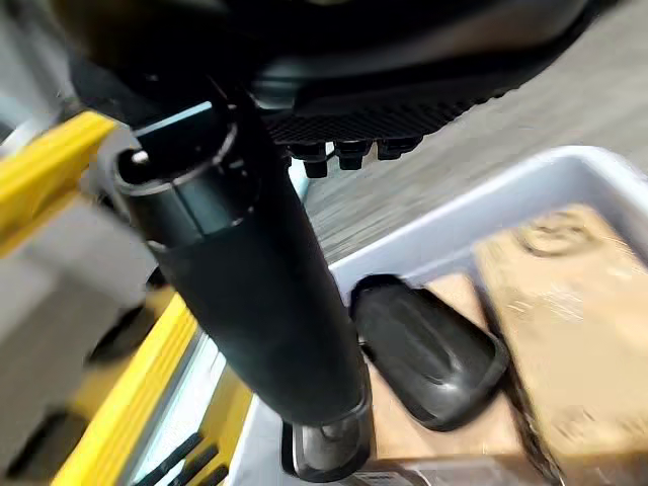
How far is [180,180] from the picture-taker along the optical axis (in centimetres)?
5.7

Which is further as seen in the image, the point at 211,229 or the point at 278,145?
the point at 278,145

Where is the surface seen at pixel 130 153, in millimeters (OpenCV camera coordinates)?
(-38, -19, 60)

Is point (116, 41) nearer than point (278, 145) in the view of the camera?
Yes

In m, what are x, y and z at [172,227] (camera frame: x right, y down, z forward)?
(-0.030, -0.005, 0.061)

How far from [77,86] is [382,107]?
5.8cm

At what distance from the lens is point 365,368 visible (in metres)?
0.100

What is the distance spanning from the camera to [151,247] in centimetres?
6.5

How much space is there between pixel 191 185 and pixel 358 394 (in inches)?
3.01

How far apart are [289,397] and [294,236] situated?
4.8cm

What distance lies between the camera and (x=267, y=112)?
6.6cm

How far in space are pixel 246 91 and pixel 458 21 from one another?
38 millimetres

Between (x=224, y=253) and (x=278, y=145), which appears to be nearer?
(x=224, y=253)

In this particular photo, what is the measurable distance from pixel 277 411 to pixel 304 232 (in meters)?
0.057

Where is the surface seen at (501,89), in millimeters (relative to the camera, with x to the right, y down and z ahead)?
(35, -32, 60)

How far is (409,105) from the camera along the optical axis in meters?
0.065

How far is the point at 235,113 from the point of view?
5.8 cm

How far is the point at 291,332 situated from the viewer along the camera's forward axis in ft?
0.248

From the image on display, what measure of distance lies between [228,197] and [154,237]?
0.018 meters

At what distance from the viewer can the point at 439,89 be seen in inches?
2.38

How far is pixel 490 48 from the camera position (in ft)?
0.169
